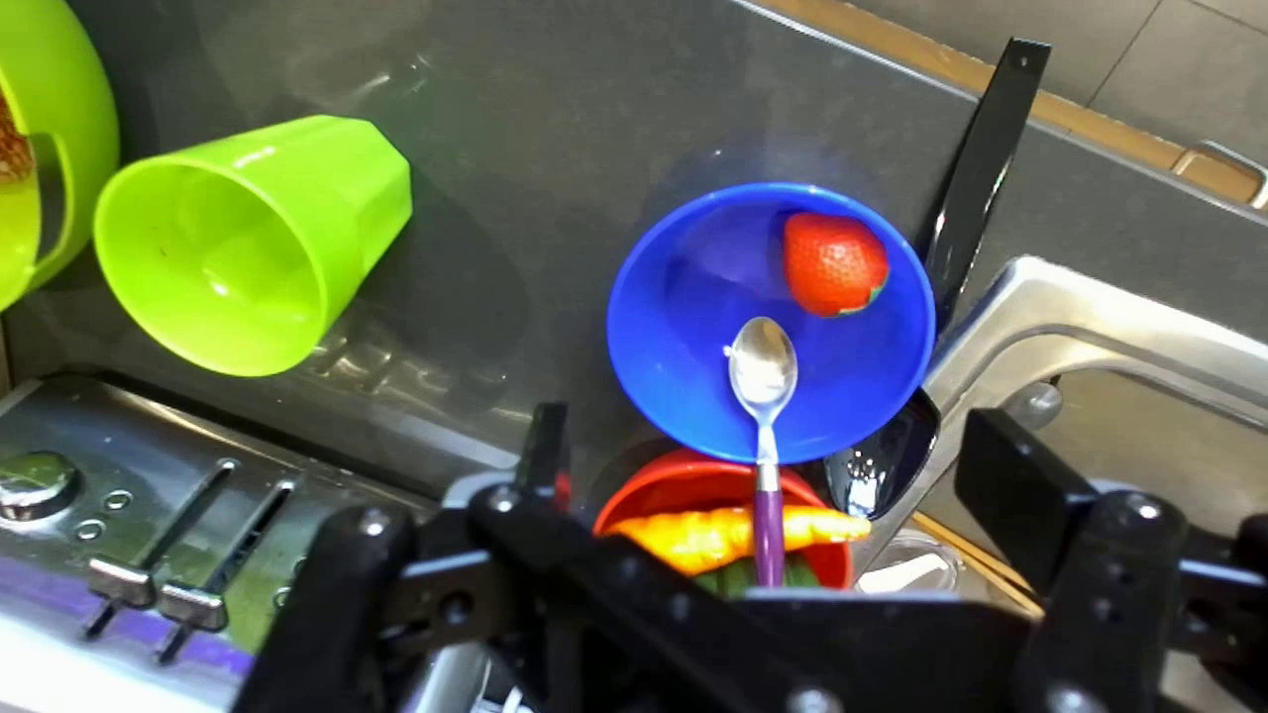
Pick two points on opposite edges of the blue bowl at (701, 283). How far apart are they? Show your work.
Physical size ≈ 14.0 cm
Opposite edges: (607, 323), (933, 323)
Size in pixels = 933 - 607 = 326 px
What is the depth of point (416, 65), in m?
0.32
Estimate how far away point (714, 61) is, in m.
0.31
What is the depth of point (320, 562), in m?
0.10
